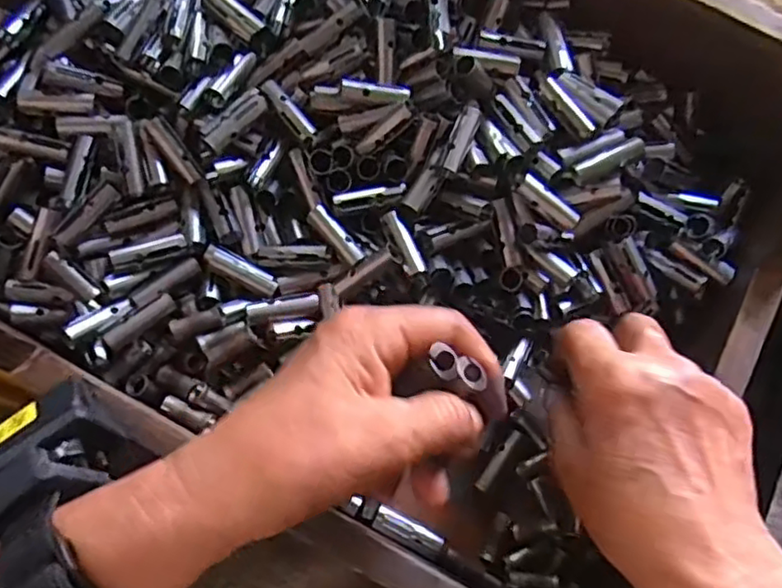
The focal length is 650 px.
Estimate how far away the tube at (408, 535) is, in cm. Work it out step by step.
Opposite edges: (375, 514), (444, 551)
True span: about 3.9 cm
Span in pixels = sqrt((444 - 375)^2 + (551 - 514)^2) = 78 px
Distance = focal length * true span / span in pixels = 650 * 3.9 / 78 = 32.5 cm
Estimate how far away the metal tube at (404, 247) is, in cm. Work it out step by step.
Opposite edges: (388, 212), (419, 274)
True span: about 3.5 cm
Span in pixels = sqrt((419 - 388)^2 + (274 - 212)^2) = 69 px
Distance = focal length * true span / span in pixels = 650 * 3.5 / 69 = 33.0 cm
